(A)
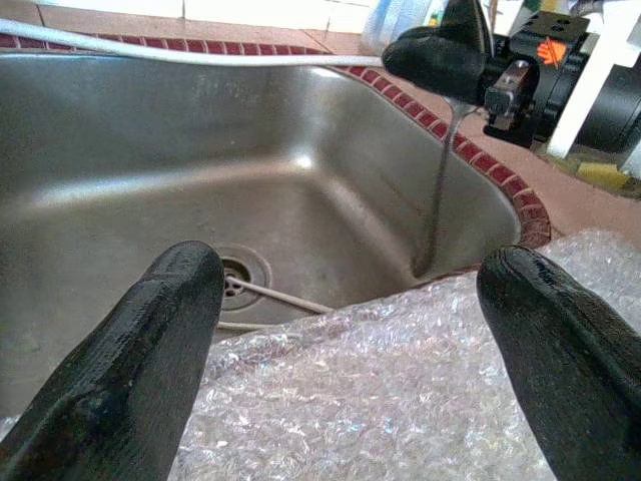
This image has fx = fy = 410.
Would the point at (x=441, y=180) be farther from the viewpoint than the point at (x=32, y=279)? yes
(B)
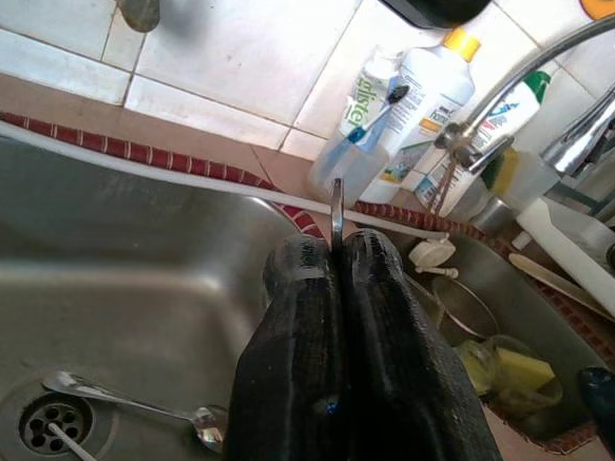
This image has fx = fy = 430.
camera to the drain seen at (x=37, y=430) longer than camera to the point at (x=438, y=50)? no
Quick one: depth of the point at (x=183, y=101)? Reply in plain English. About 43 centimeters from the camera.
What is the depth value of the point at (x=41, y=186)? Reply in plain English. It's roughly 33 centimeters from the lens.
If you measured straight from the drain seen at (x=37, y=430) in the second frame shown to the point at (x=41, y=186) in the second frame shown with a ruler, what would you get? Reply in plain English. It's about 19 centimeters.
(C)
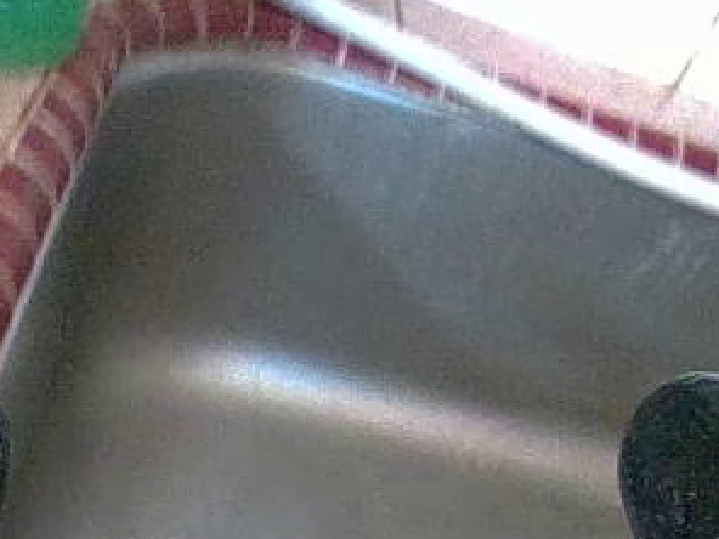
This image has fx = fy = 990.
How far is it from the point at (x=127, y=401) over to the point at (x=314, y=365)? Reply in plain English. About 8 centimeters, straight-line.
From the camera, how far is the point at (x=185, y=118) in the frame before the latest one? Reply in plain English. Roughly 44 centimeters.
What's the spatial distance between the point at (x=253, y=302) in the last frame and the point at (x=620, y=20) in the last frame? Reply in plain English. Roughly 19 centimeters.
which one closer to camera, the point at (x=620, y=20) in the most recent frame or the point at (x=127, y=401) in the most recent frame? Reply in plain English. The point at (x=127, y=401) in the most recent frame is closer.
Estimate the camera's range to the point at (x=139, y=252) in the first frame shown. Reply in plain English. 38 centimeters.
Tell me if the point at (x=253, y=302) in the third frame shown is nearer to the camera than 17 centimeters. no
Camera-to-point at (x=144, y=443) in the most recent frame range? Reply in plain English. Estimated at 35 centimeters.
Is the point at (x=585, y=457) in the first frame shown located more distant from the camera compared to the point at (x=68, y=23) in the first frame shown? no
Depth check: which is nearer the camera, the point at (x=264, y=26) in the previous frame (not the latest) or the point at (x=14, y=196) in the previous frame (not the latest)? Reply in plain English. The point at (x=14, y=196) in the previous frame (not the latest) is in front.
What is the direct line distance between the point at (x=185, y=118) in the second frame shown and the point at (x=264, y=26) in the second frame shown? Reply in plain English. 12 centimeters or so.
